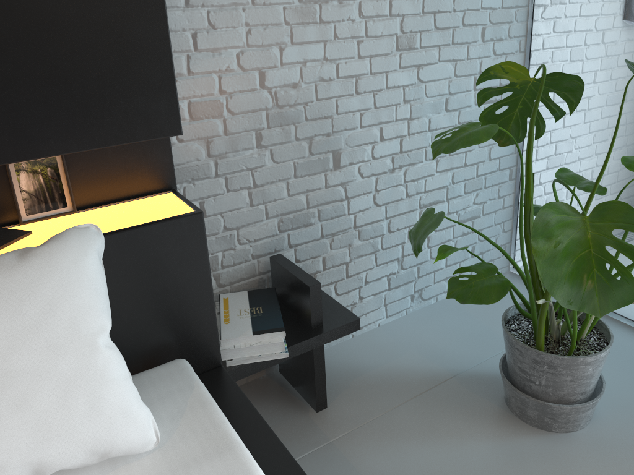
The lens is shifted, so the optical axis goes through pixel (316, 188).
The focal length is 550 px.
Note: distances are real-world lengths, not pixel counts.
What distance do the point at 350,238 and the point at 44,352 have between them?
1.19 metres

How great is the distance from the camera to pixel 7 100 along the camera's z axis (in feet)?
3.69

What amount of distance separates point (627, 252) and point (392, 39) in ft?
3.54

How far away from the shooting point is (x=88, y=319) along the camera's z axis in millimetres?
1004

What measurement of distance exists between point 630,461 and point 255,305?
3.69ft

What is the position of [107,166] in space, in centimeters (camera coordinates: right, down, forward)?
(-53, -6, 138)

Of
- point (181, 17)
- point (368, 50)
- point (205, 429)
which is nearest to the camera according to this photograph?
point (205, 429)

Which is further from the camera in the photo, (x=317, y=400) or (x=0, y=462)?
(x=317, y=400)

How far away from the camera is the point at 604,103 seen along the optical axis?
2.00 m

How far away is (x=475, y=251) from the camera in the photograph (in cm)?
238

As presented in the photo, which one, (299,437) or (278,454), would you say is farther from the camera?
(299,437)

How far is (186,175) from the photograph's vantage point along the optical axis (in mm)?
1574

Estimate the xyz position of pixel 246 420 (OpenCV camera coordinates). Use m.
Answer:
(-0.16, 0.53, 1.24)

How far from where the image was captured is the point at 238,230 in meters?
1.71

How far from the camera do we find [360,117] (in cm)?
186

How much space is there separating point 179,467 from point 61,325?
1.10 feet

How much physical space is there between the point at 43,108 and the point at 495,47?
1.64 m

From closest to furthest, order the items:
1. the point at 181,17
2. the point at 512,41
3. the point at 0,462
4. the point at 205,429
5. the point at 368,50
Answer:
the point at 0,462 < the point at 205,429 < the point at 181,17 < the point at 368,50 < the point at 512,41

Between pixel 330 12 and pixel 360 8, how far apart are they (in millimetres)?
115

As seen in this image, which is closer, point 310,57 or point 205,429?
point 205,429

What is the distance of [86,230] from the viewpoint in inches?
43.5

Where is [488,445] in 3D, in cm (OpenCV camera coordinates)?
(49, 74, 157)

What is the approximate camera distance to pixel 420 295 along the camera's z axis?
2255 mm
